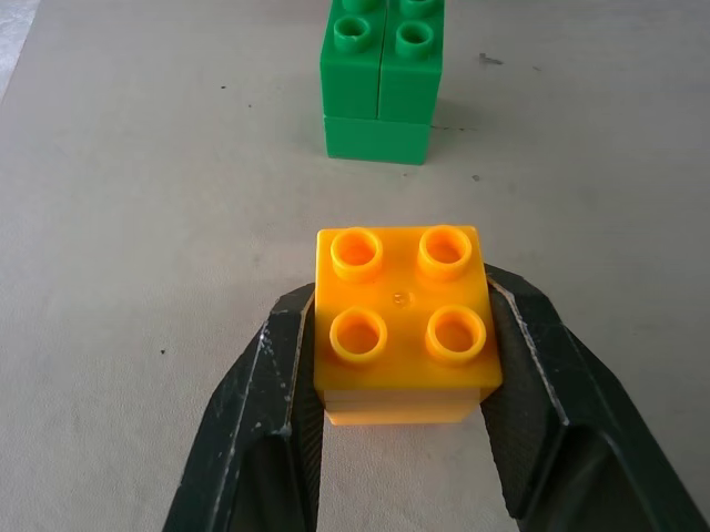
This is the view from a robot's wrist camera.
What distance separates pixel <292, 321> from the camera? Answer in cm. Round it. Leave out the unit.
8
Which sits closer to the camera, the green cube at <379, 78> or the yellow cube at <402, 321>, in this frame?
yellow cube
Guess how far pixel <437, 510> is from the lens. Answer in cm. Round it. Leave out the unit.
10
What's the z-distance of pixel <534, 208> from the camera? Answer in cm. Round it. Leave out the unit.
13
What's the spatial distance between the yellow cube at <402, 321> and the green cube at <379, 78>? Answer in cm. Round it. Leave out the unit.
7
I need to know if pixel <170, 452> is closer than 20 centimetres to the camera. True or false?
true
